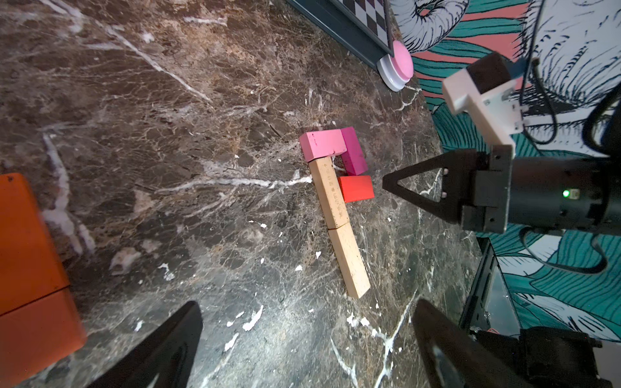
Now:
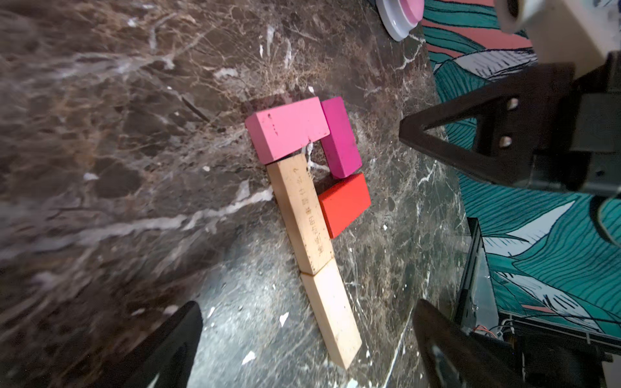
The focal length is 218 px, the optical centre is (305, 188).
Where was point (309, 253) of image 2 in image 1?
[333, 214]
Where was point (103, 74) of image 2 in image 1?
[242, 114]
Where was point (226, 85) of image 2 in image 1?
[289, 119]
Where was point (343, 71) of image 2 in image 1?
[354, 112]
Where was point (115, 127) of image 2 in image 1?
[245, 137]
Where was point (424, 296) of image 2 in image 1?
[429, 285]
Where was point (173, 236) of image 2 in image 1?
[265, 190]
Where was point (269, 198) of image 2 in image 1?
[309, 181]
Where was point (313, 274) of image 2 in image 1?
[336, 227]
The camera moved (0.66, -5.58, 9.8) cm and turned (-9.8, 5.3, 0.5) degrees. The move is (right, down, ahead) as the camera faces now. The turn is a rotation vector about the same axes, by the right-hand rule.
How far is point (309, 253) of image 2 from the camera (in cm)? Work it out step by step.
In image 1: (333, 214)
Lens distortion: small
With the camera's turn undone = (333, 214) rotated by (9.8, -5.3, -0.5) degrees = (313, 176)
Disparity in y = 176 − 253 = -77 px
Pixels from centre = 176 − 188 = -12 px
Depth = (focal length × move down − pixels from centre × move ahead) ÷ disparity = (218 × (-5.58) − (-12) × 9.8) ÷ (-77) = (-1216.44 − (-117.6)) ÷ (-77) = -1098.84 ÷ (-77) = 14.3 cm
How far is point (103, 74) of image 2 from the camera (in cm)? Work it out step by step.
In image 1: (242, 114)
Lens distortion: small, but non-square pixels can throw off triangulation
Depth by eye ≈ 9.5 cm
